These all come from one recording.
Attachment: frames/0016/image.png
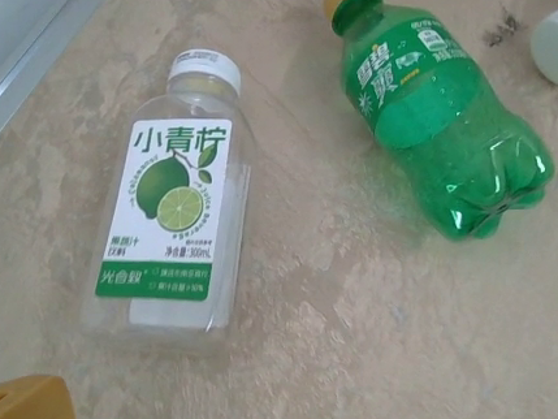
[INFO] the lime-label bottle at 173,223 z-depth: 23 centimetres.
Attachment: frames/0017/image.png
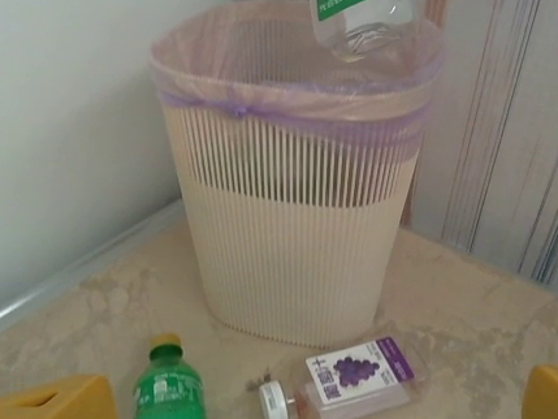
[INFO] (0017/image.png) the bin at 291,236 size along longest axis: 37 centimetres.
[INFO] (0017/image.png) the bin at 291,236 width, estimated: 21 centimetres.
